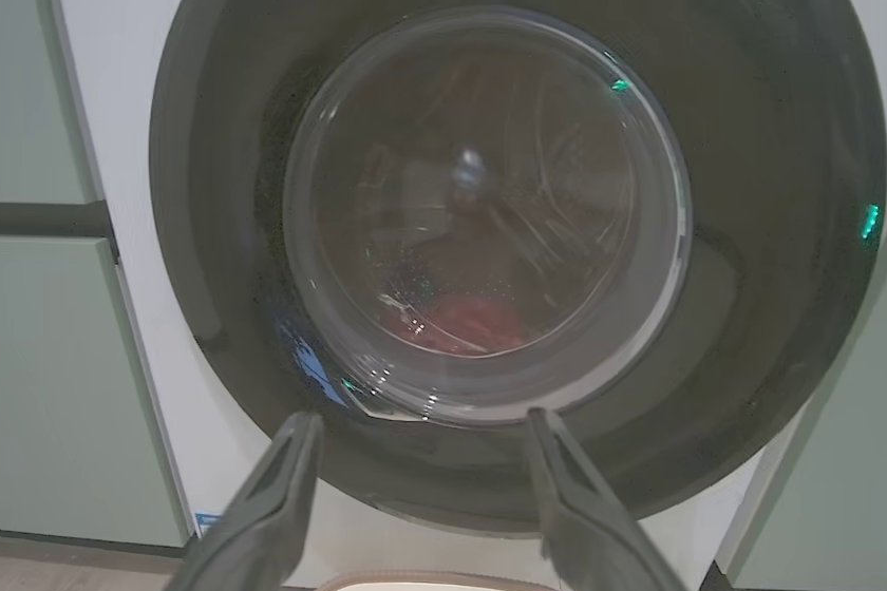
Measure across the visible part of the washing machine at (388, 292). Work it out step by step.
True span ~ 55.9 cm
Opposite edges: (126, 292), (864, 292)
Apparent span = 864 - 126 = 738 px
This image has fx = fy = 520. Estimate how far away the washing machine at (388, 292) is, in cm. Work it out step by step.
Distance = focal length * true span / apparent span = 520 * 55.9 / 738 = 39.4 cm
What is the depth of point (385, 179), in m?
0.422
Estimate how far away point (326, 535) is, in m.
0.603
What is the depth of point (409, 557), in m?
0.610
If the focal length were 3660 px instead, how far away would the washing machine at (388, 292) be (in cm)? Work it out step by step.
Distance = focal length * true span / apparent span = 3660 * 55.9 / 738 = 277.2 cm
